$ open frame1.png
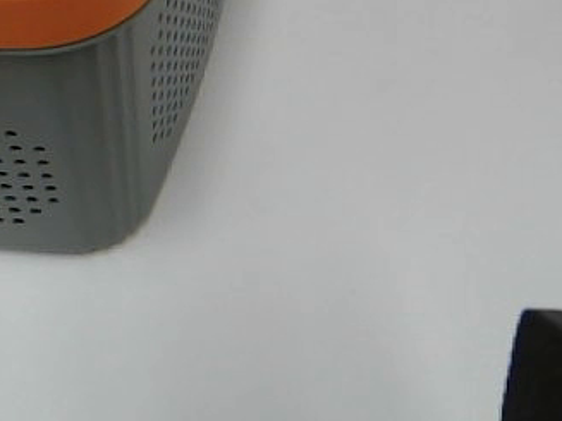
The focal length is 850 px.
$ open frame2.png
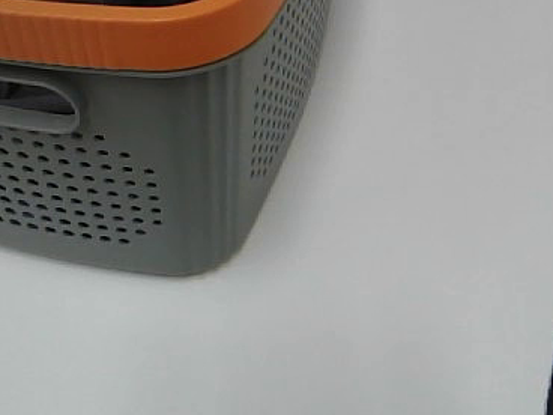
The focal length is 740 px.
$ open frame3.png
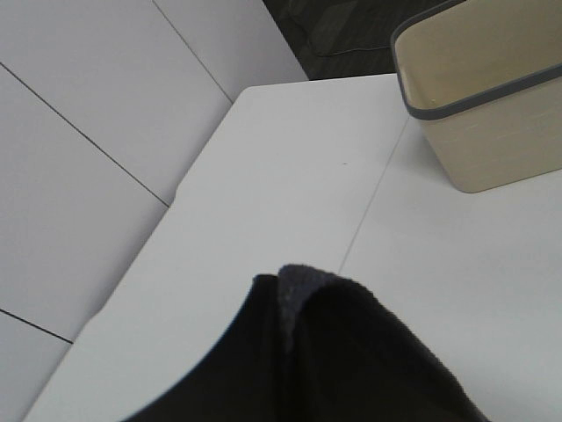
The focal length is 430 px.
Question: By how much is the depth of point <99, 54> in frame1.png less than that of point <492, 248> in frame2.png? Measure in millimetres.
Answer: 140mm

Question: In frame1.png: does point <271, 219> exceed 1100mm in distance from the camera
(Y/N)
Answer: N

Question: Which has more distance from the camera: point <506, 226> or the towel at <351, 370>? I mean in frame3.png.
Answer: Point <506, 226>

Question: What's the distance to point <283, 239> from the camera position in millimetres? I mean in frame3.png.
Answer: 876mm

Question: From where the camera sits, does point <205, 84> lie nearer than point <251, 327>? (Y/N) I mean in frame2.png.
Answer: Y

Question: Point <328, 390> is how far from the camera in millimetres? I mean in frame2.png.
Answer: 387mm

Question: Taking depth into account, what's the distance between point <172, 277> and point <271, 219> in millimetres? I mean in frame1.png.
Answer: 63mm

